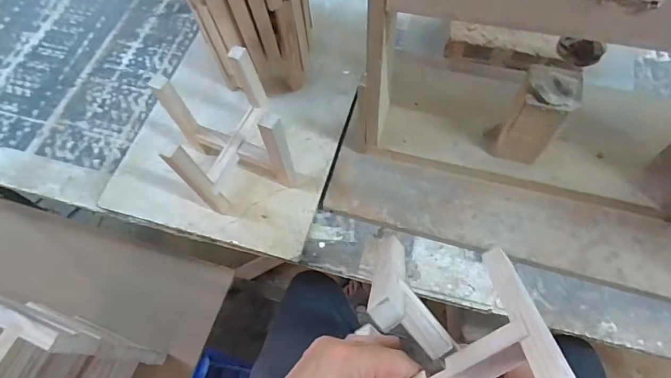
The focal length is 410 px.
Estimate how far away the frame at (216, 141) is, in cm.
51.1
